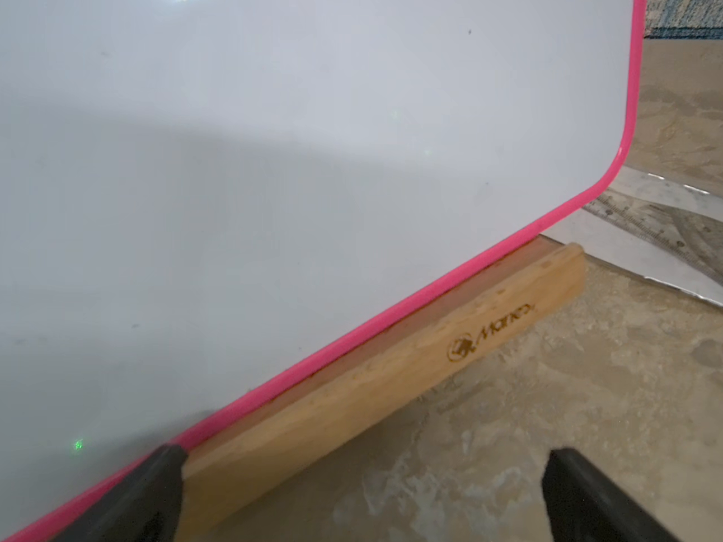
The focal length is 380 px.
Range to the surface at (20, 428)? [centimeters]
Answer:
9.0
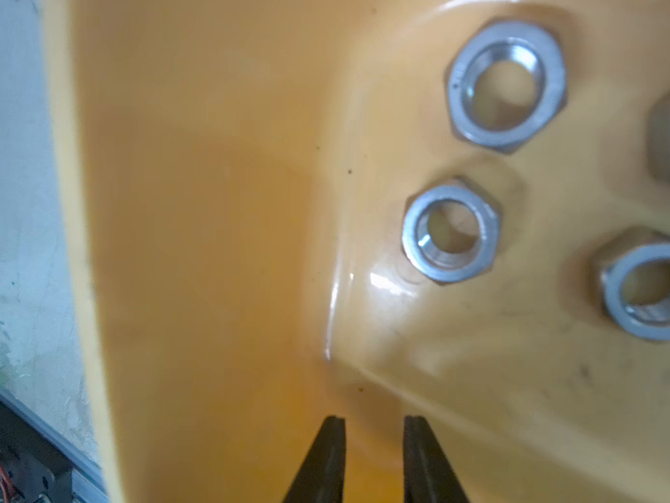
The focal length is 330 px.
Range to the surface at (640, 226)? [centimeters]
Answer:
7.7
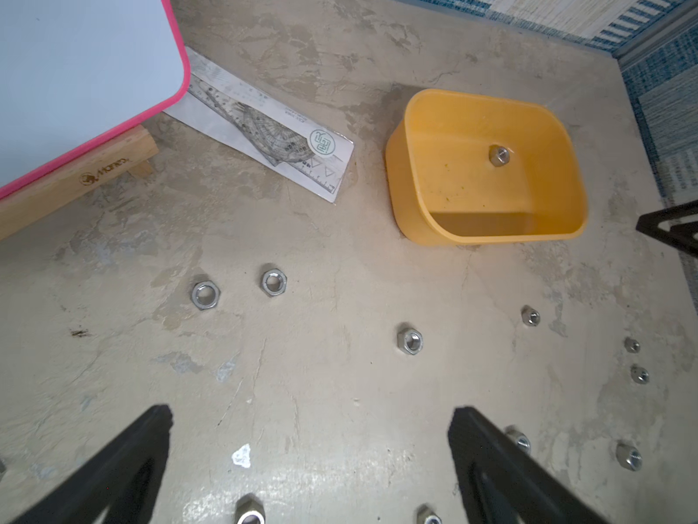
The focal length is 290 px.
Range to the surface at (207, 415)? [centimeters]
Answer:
24.2
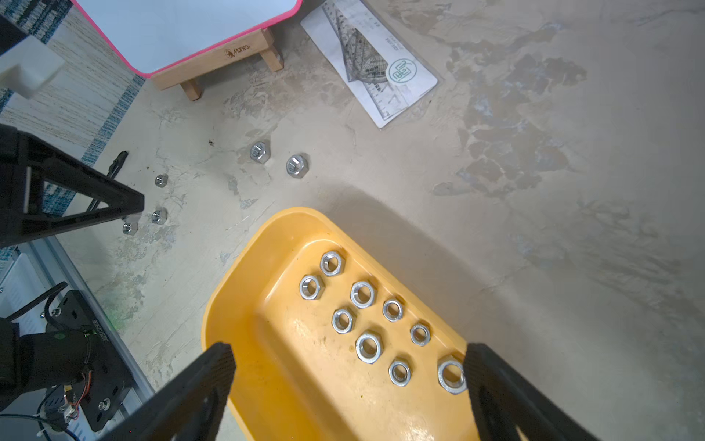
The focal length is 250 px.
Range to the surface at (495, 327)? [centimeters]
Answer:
21.3
